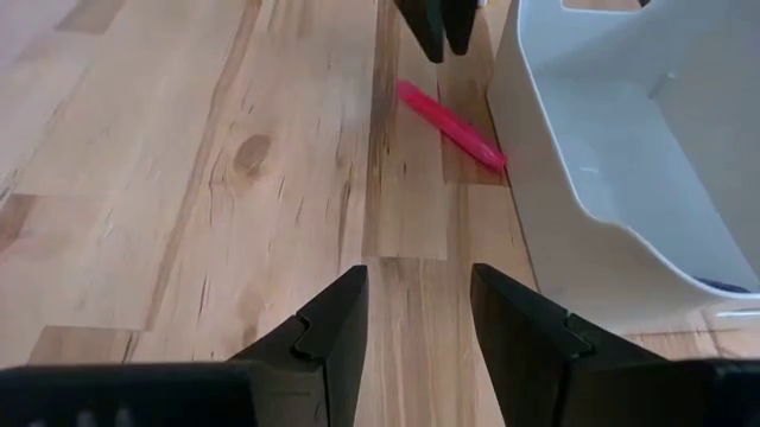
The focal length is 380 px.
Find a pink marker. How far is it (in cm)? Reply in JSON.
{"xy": [463, 134], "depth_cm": 23.1}
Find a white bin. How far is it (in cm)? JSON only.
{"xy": [624, 94], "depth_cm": 27.4}
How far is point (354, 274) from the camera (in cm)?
9.7
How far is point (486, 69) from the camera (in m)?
0.277
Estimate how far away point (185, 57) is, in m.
0.252
